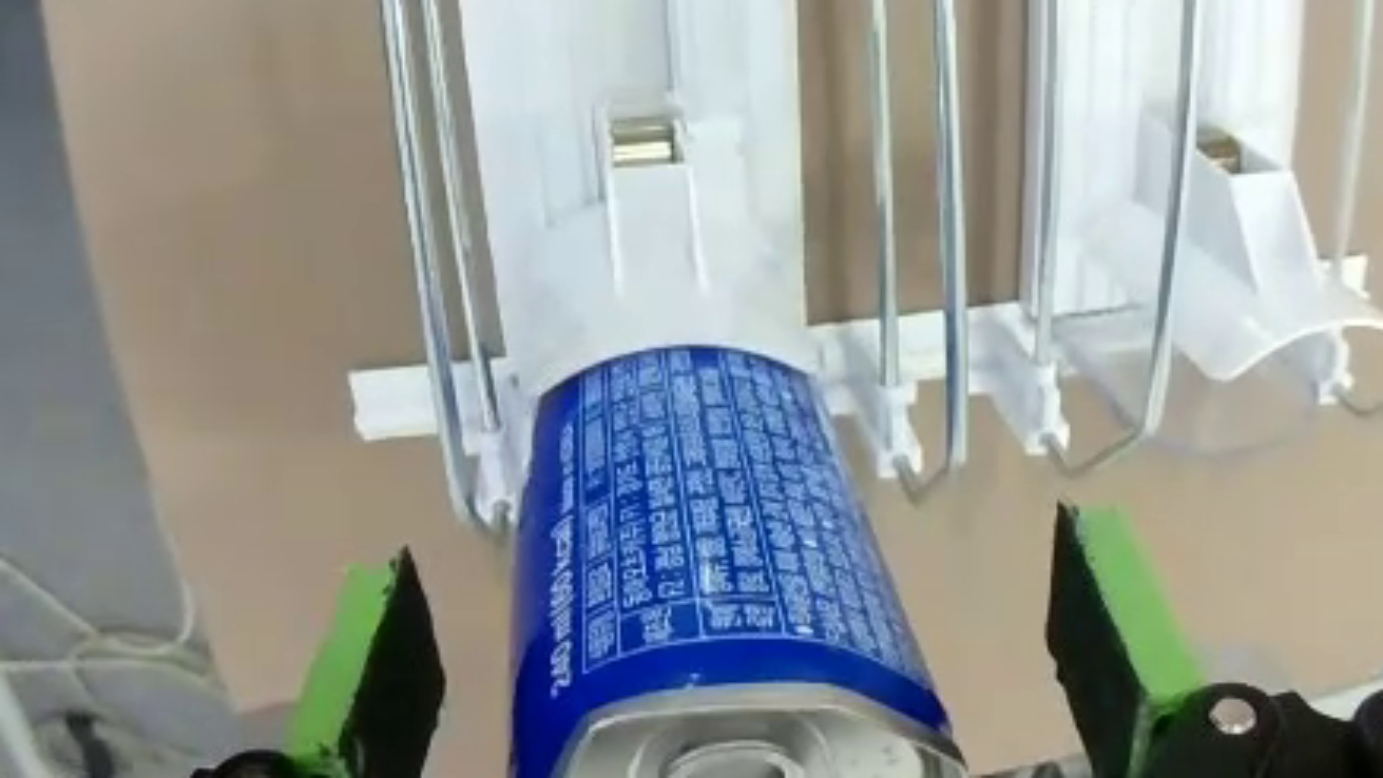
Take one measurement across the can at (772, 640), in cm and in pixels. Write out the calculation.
Actual size ≈ 4.6 cm
Endpoints: (514, 640), (913, 640)
Apparent size = 913 - 514 = 399 px
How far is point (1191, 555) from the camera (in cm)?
29.5
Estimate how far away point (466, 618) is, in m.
0.273
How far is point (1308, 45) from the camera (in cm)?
24.2
